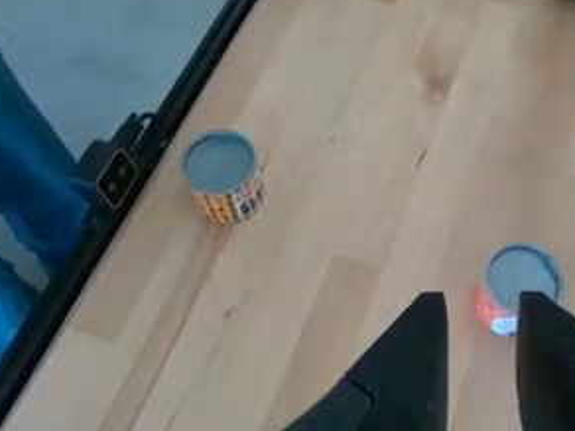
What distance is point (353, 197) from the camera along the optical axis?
60.0 centimetres

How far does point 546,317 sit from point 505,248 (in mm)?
441

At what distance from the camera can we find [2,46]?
75.61 inches

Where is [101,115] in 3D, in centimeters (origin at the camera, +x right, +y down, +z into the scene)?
(-47.6, -26.5, 178.0)

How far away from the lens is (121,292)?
0.58m

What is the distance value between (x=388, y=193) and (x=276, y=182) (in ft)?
0.35

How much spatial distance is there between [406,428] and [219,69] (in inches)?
25.74

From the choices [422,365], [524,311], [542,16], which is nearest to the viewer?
[422,365]

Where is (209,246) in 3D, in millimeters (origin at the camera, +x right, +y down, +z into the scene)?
(-67, 28, 593)

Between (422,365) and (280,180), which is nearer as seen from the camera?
(422,365)

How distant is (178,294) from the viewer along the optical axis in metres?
0.58

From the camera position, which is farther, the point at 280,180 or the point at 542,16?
the point at 542,16

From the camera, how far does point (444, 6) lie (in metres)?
0.70

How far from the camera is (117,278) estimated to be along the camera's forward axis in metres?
0.59

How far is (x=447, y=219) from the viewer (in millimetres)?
579

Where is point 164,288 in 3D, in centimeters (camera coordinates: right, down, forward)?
(-10.3, 6.4, 58.0)

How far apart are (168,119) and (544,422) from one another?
0.61 meters

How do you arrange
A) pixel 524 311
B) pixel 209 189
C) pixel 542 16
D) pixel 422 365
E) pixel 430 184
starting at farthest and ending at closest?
pixel 542 16
pixel 430 184
pixel 209 189
pixel 524 311
pixel 422 365

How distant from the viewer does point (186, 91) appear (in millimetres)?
670

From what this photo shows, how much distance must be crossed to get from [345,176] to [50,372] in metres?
0.30

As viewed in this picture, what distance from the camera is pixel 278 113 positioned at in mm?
653

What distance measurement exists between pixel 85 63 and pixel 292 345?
60.02 inches

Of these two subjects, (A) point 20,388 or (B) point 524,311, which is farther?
(A) point 20,388
